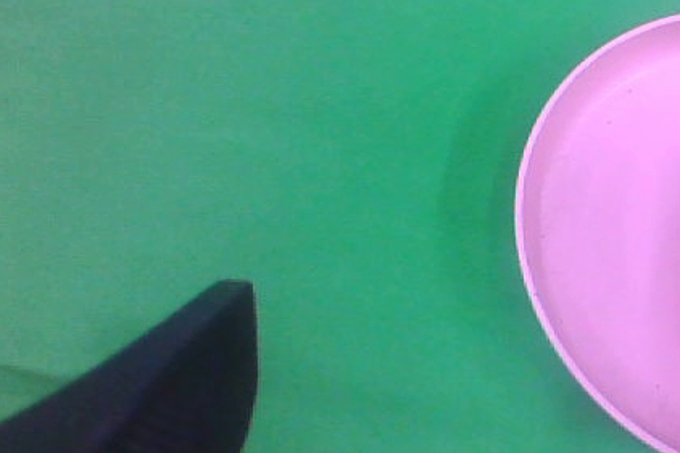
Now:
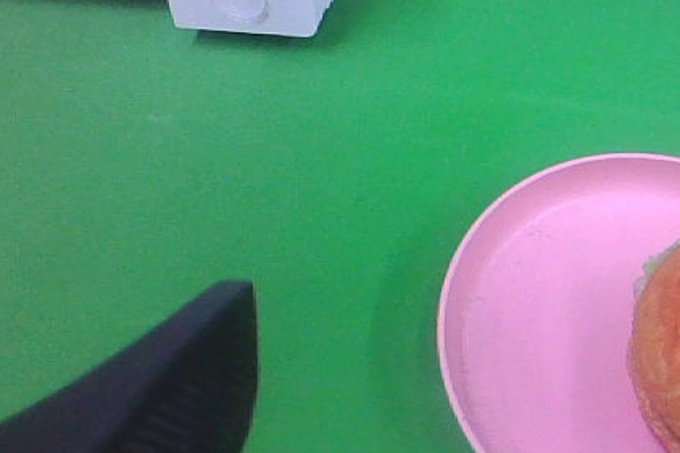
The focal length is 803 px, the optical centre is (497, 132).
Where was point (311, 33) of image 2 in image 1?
out of view
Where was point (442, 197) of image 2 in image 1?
[532, 33]
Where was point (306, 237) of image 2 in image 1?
[381, 62]
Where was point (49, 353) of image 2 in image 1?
[110, 156]
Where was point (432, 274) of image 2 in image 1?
[514, 122]
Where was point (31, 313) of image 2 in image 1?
[92, 110]
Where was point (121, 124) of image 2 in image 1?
out of view
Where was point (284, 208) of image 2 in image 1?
[358, 25]
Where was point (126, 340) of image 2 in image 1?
[189, 153]
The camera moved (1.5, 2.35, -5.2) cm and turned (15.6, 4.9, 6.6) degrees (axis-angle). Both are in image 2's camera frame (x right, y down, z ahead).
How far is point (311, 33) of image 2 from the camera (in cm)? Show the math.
Match in image 1: out of view, so can't triangulate
Depth ≈ 53.0 cm
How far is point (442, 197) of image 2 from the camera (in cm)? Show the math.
Match in image 1: (532, 33)
Lens distortion: small
With the camera's turn undone = (532, 33) rotated by (-15.6, -4.9, -6.6) degrees = (464, 253)
Parallax in y = 253 - 197 = 56 px
Pixels from centre = 253 - 132 = 121 px
Depth = (focal length * move down - pixels from centre * move ahead) / parallax = (803 * 2.35 - 121 * (-5.2)) / 56 = (1887.05 - (-629.2)) / 56 = 2516.25 / 56 = 44.9 cm
